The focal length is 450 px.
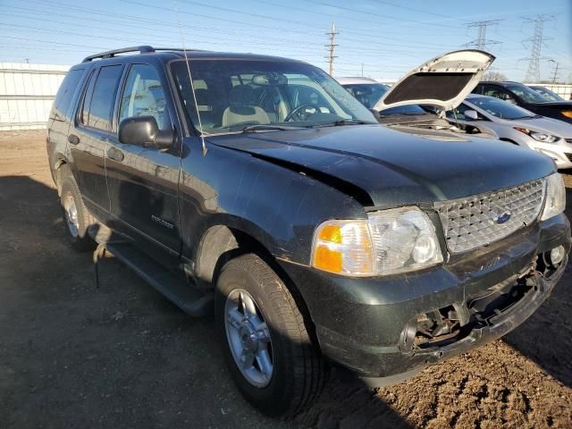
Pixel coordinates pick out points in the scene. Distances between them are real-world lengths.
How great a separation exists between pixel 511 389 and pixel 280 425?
140 cm

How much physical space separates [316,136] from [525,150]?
128 cm

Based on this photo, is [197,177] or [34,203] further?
[34,203]

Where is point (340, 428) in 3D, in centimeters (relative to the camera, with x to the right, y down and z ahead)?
(29, 114, 239)

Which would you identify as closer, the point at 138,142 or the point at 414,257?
the point at 414,257

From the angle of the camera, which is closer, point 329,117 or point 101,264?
point 329,117

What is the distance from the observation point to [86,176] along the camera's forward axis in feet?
14.5

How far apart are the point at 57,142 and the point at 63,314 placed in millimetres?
2252

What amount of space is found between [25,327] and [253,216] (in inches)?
95.0

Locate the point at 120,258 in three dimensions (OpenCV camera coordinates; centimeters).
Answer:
(-140, 37, 378)

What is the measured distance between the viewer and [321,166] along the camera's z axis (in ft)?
7.10

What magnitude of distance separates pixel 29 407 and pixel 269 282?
165cm

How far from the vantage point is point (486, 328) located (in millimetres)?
2113

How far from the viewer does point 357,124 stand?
11.1 feet

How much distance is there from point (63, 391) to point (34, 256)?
9.12ft

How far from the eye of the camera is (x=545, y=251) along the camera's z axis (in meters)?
2.59

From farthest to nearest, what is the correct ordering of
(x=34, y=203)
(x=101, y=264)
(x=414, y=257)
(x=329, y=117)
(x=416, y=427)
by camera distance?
1. (x=34, y=203)
2. (x=101, y=264)
3. (x=329, y=117)
4. (x=416, y=427)
5. (x=414, y=257)

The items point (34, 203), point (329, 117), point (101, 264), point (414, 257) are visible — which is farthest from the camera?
point (34, 203)

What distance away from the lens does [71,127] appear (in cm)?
465

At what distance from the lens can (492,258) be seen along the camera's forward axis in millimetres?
2188

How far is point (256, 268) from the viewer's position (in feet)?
7.55

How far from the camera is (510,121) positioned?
27.5ft

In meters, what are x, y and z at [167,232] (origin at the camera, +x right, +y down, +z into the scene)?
(-0.82, 0.13, 3.10)
